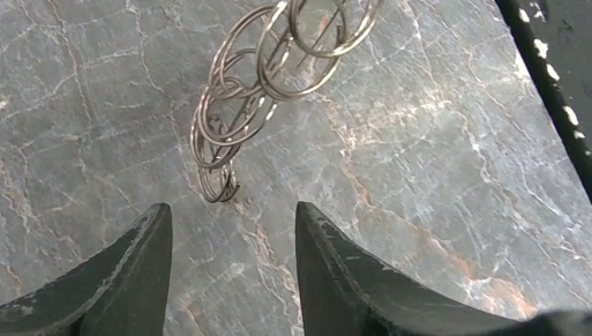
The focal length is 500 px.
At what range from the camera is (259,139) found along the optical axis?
0.685ft

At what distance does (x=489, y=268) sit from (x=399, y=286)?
13.6 centimetres

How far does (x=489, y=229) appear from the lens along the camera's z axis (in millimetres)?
215

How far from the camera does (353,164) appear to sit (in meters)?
0.212

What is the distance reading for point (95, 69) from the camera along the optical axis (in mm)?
205

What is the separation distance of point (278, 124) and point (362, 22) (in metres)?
0.060

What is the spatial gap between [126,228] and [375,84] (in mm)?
121

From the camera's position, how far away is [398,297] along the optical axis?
0.282 ft

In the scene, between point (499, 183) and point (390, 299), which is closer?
point (390, 299)

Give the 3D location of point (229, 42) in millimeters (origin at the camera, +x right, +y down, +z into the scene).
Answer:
(-29, -54, 210)

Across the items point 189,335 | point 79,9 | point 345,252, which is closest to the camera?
point 345,252

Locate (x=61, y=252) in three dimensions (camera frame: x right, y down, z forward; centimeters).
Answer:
(-9.2, 3.3, 18.8)

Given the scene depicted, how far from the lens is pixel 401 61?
225 millimetres

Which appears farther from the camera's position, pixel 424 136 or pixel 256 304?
pixel 424 136

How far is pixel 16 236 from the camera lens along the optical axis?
0.611 feet

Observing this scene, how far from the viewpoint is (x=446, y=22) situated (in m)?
0.233

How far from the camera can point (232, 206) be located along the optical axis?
201 mm

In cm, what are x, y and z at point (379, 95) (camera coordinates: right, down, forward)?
(3.5, -3.2, 22.1)

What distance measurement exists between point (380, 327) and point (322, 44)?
6.74 inches

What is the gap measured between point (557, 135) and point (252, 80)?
13.4 cm

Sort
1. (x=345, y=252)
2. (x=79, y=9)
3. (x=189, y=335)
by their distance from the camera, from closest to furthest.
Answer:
(x=345, y=252) → (x=189, y=335) → (x=79, y=9)

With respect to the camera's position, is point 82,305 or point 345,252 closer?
point 82,305

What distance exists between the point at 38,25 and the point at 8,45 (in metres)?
0.015
